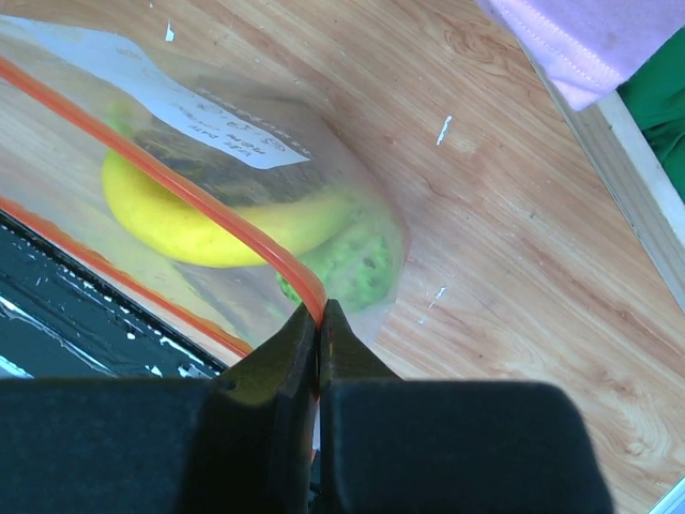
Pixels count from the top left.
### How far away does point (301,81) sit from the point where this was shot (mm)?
roughly 360 mm

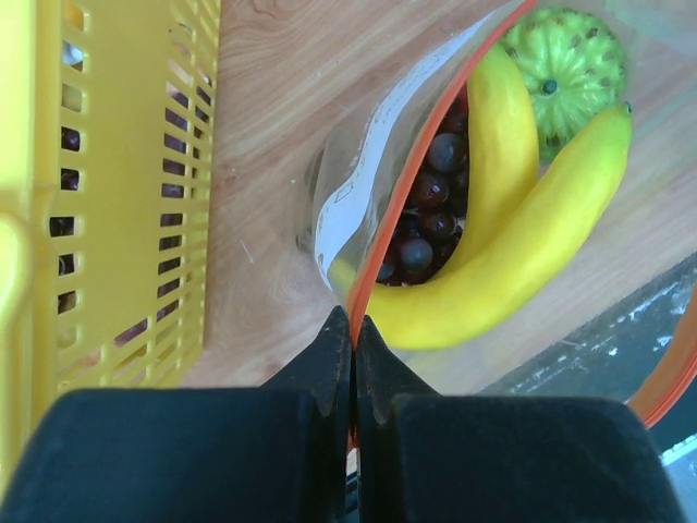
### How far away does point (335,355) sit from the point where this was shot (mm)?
roughly 99 mm

